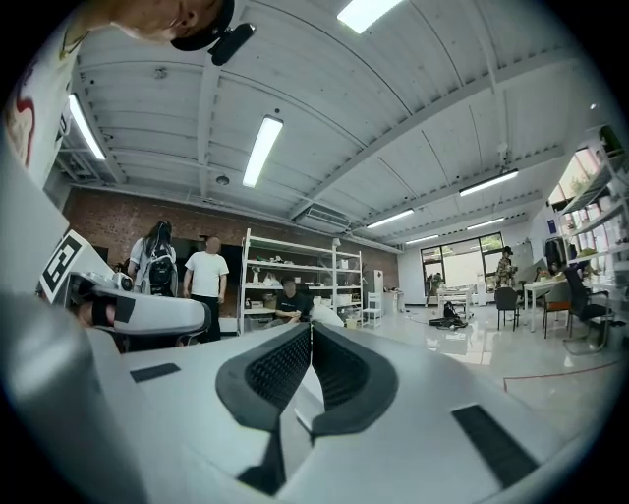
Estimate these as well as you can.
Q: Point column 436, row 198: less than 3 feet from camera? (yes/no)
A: no
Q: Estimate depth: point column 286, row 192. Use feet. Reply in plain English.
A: I'd say 9.9 feet.
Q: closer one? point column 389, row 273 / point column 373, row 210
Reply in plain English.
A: Should be point column 373, row 210.
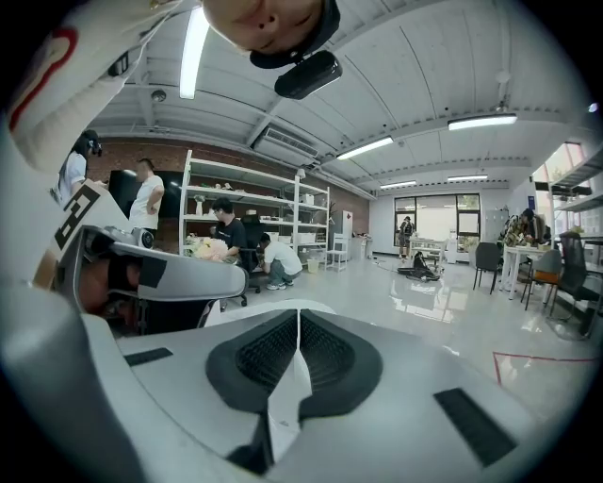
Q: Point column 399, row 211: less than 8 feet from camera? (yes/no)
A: no
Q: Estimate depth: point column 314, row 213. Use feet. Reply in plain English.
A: I'd say 12.5 feet.
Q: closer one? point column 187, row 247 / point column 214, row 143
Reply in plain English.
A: Should be point column 187, row 247.
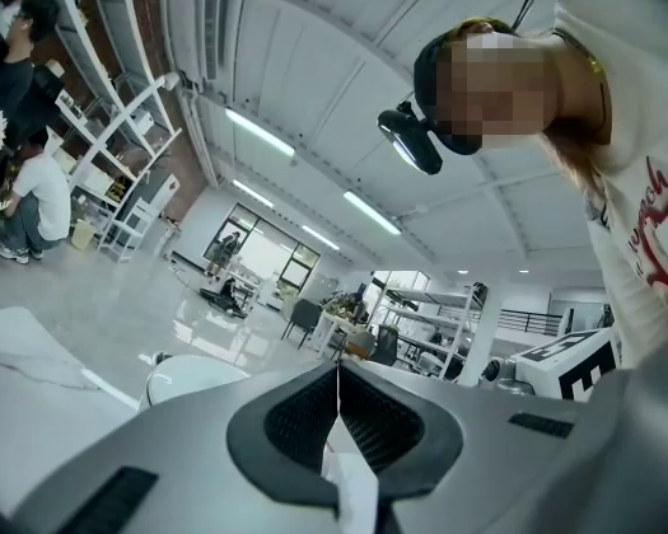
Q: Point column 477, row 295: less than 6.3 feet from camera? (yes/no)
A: no
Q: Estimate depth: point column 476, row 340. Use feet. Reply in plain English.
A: I'd say 8.0 feet.
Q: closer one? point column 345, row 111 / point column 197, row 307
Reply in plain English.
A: Should be point column 345, row 111.
